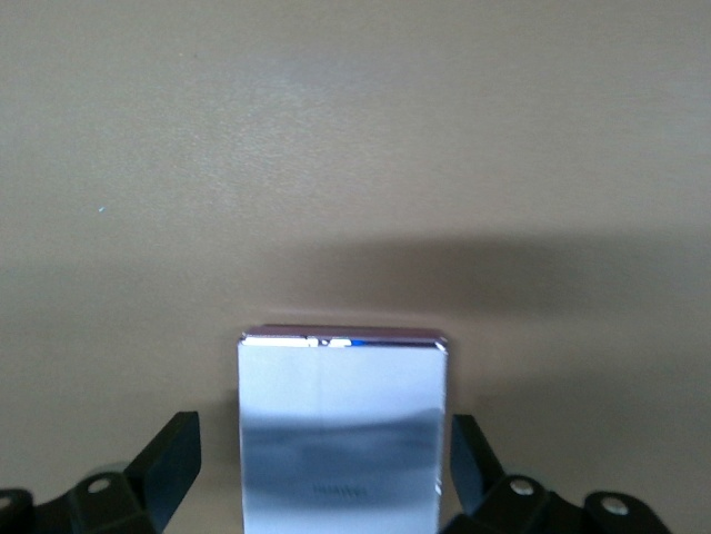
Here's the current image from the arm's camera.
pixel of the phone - column 342, row 428
